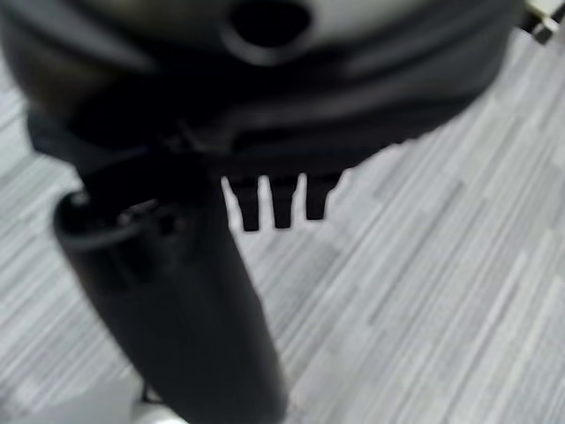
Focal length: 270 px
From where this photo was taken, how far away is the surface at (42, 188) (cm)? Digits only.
59.1
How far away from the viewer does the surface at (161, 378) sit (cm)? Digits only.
6.7
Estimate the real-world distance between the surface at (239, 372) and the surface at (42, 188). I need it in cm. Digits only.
74.2
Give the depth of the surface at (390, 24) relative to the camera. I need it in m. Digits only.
0.039
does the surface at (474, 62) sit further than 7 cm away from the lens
nope
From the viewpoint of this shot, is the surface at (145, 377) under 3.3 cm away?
nope
